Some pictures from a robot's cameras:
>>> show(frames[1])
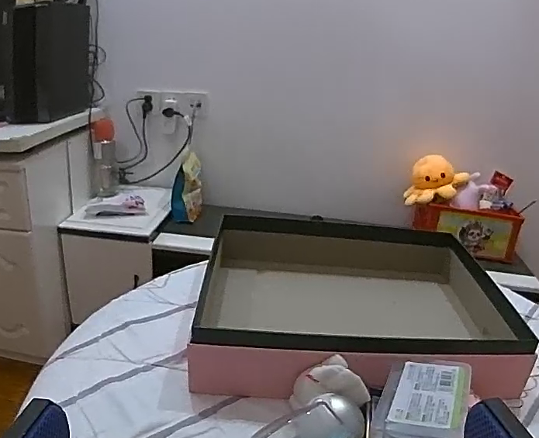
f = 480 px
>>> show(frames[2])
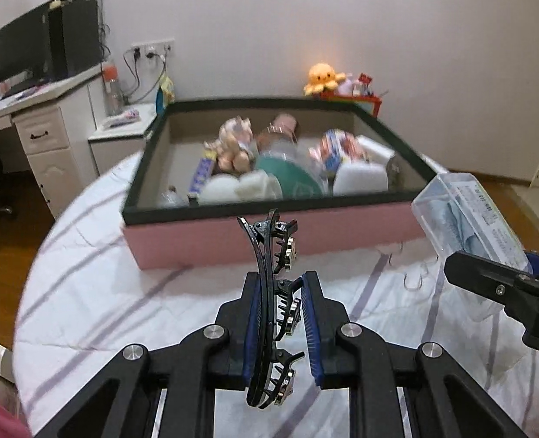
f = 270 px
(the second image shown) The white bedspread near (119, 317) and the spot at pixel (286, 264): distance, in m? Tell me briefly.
Looks like 0.13 m.
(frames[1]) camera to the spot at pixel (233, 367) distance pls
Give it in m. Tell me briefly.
Maybe 0.34 m.
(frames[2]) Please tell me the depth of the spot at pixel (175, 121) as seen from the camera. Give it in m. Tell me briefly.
Looks like 0.34 m.
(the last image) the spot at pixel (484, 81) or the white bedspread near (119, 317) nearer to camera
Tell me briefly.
The white bedspread near (119, 317), it seems.
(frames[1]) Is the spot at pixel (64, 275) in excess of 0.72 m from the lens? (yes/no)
Yes
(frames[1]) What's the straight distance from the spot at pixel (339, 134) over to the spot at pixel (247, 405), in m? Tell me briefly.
Around 1.33 m.
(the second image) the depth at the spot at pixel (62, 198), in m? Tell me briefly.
It's 1.01 m away.
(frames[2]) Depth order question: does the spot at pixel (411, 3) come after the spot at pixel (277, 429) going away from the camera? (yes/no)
Yes
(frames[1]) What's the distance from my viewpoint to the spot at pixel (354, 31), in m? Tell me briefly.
Roughly 1.46 m from the viewpoint.
